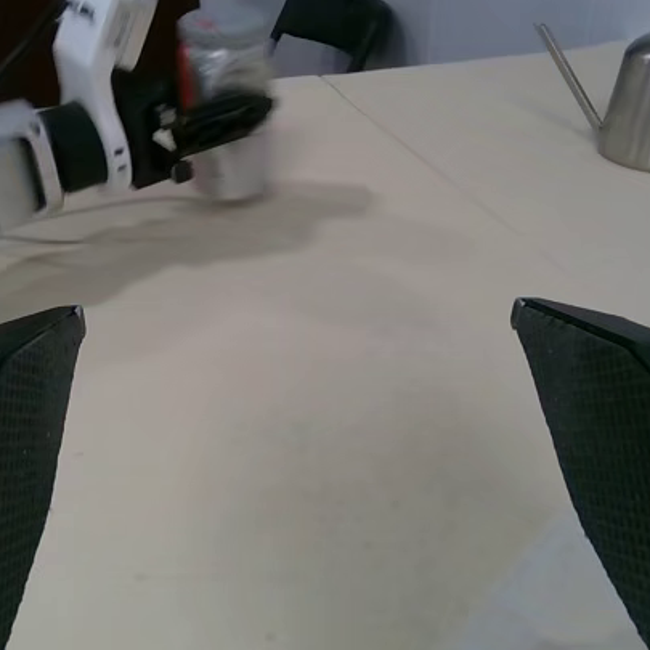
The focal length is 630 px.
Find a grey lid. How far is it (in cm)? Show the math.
Position in the image: (222, 28)
Edge pixels: (178, 27), (268, 27)
Size in pixels = 268 − 178 = 90 px
Real size ≈ 5.5 cm
Depth = focal length × real size ÷ size in pixels = 630 × 5.5 ÷ 90 = 38.5 cm
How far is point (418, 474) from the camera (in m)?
0.248
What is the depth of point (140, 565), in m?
0.220
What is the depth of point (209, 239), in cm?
40.4
